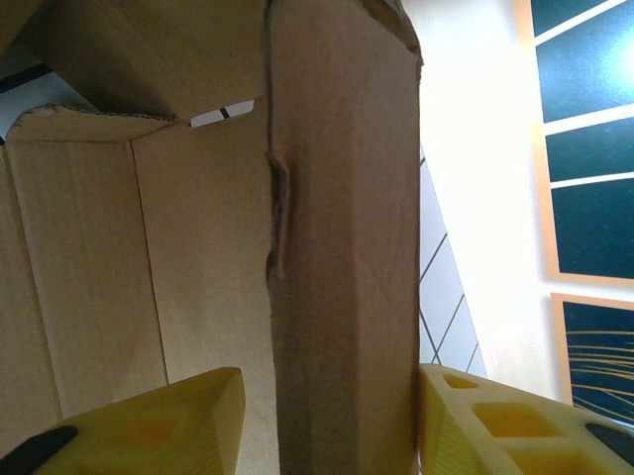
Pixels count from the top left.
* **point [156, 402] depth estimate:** 0.072 m
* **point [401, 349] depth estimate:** 0.075 m
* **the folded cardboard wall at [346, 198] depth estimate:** 0.061 m
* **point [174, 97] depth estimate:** 0.138 m
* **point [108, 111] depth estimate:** 0.166 m
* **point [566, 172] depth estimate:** 0.336 m
